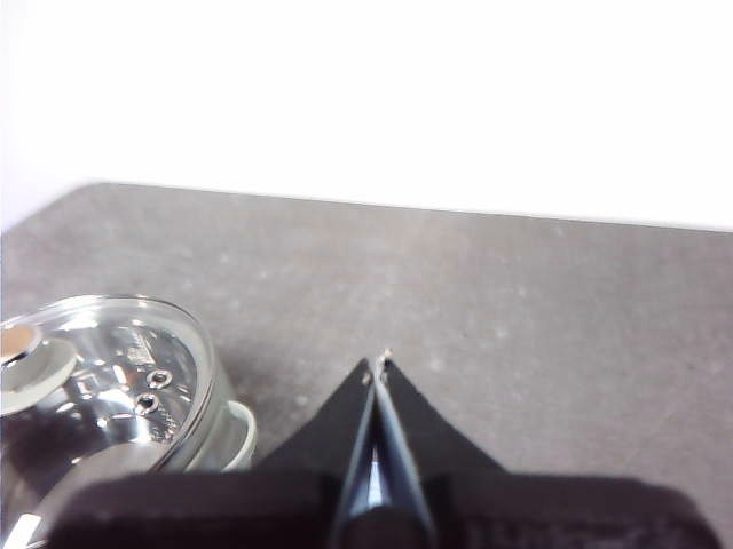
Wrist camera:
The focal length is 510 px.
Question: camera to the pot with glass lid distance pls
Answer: around 47.1 cm

